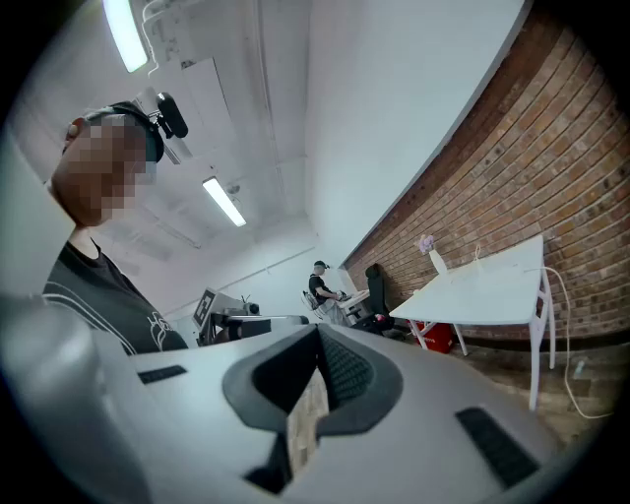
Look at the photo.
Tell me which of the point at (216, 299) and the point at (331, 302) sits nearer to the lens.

the point at (216, 299)

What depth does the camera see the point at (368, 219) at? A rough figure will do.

5 feet

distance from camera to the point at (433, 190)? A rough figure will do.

3 feet

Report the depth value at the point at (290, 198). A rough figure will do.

10 feet

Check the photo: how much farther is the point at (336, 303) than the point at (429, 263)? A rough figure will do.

5 feet

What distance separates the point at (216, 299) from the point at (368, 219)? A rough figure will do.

5 feet

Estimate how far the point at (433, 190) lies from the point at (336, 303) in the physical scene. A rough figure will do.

7 feet

